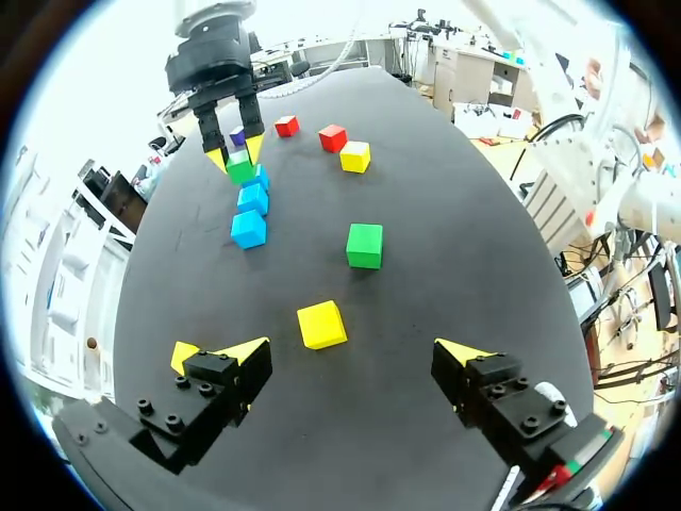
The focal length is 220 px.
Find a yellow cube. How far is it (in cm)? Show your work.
Location: (322, 329)
Edges: (315, 304), (327, 346)
Apparent span = sqrt((327 - 315)**2 + (346 - 304)**2) = 44 px
Actual span ~ 3.4 cm
Depth = focal length * actual span / apparent span = 220 * 3.4 / 44 = 17.0 cm
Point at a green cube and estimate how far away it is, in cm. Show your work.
Location: (363, 249)
Edges: (363, 267), (365, 224)
Apparent span = sqrt((365 - 363)**2 + (267 - 224)**2) = 43 px
Actual span ~ 3.9 cm
Depth = focal length * actual span / apparent span = 220 * 3.9 / 43 = 20.0 cm
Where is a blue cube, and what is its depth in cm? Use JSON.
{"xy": [249, 228], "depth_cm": 22.1}
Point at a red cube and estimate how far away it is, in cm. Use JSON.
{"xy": [334, 135], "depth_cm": 28.6}
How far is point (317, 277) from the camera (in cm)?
21.7
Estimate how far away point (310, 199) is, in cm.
26.9
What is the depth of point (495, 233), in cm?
21.5
